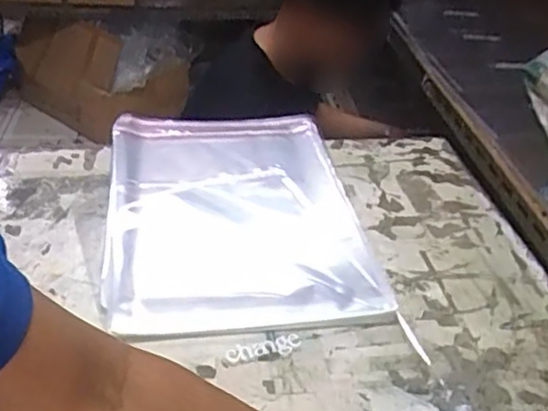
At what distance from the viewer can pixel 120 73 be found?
2.281 m

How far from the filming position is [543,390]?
63.9 centimetres

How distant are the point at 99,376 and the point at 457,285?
53.1cm

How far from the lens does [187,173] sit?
90.0 centimetres

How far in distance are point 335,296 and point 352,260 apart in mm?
77

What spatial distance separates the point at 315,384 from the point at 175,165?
1.320 feet

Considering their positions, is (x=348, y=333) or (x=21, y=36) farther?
(x=21, y=36)

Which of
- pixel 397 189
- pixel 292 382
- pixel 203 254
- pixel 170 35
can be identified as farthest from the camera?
pixel 170 35

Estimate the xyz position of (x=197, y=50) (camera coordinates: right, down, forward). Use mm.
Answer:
(-303, -612, 2616)

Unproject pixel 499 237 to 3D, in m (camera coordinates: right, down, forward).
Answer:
(0.282, 0.041, 0.840)

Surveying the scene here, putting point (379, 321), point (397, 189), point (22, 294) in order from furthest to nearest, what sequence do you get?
point (397, 189) > point (379, 321) > point (22, 294)

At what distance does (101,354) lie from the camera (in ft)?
1.088

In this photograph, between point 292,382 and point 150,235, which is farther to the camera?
point 150,235

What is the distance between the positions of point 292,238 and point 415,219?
0.169m

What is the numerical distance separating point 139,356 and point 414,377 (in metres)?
0.358

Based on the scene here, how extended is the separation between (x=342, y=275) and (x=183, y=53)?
1.877 metres

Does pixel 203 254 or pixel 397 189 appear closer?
pixel 203 254

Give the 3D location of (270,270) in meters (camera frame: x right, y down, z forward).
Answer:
(-0.004, 0.076, 0.762)

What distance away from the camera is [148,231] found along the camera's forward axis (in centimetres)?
81.2

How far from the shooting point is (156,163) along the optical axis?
0.907m

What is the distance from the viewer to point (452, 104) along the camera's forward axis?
3.479 ft

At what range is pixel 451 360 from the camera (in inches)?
26.31

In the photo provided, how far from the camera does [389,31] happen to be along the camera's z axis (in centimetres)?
129.3
